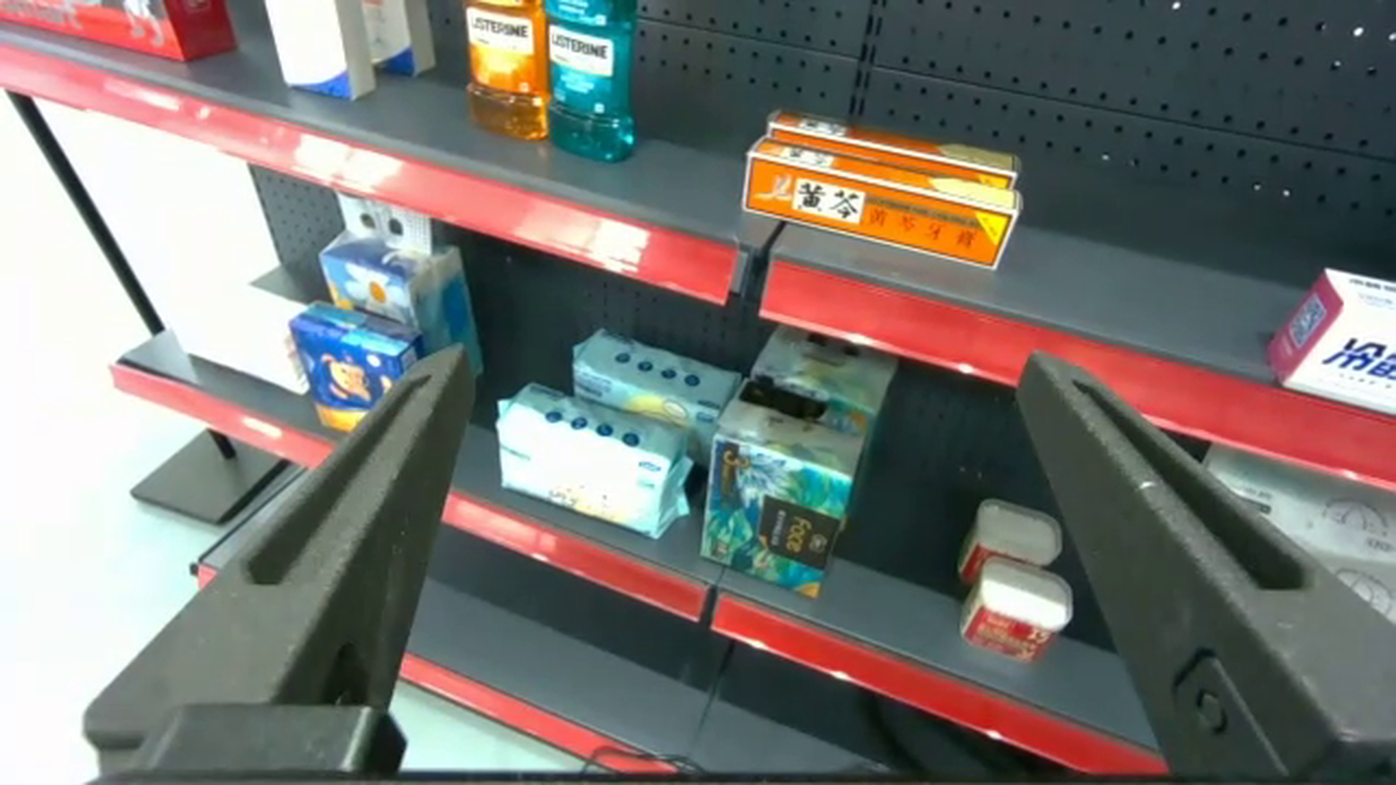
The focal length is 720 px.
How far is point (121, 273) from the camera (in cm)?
115.0
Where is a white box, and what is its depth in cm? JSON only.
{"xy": [317, 33], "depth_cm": 59.3}
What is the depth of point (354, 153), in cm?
55.7
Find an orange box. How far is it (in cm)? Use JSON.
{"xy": [947, 216], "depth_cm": 48.4}
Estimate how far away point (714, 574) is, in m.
0.744
